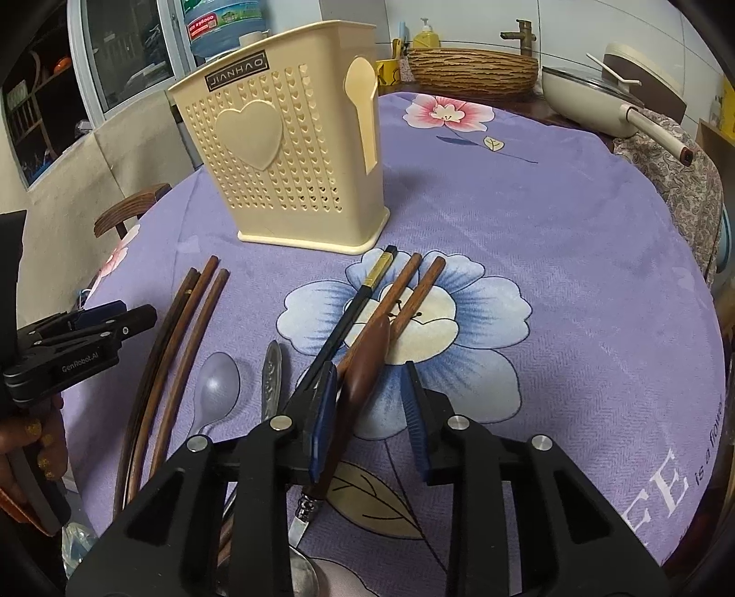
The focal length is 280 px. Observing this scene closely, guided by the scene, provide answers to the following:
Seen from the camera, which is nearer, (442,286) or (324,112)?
(324,112)

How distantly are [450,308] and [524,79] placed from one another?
0.732 meters

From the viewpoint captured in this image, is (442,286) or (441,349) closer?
(441,349)

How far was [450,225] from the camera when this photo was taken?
8.24 inches

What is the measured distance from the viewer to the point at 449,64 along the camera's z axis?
49.0 centimetres

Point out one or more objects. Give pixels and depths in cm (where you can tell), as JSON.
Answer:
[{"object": "beige perforated utensil holder", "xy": [285, 169], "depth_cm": 16.4}, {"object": "wicker basket", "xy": [473, 69], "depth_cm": 47.1}, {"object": "lidded cream pan", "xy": [592, 92]}, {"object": "clear spoon", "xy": [218, 381]}, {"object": "brown wooden knife handle", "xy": [364, 362], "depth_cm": 12.9}, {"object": "gold band", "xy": [379, 268]}]

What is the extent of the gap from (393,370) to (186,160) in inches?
44.23

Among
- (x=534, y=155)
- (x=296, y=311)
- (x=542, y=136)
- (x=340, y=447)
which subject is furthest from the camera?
(x=542, y=136)

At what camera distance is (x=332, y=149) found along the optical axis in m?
0.143

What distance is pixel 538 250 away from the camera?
17.6 centimetres

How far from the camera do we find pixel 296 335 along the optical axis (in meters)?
0.163

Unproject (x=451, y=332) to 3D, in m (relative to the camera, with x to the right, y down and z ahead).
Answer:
(0.046, 0.020, 0.148)

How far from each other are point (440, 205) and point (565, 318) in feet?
0.466

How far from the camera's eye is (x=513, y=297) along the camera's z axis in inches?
6.09

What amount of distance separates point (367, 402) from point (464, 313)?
74mm

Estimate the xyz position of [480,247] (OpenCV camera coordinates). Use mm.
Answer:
(80, -34, 188)

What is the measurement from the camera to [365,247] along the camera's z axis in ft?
0.660

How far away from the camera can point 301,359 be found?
0.152m
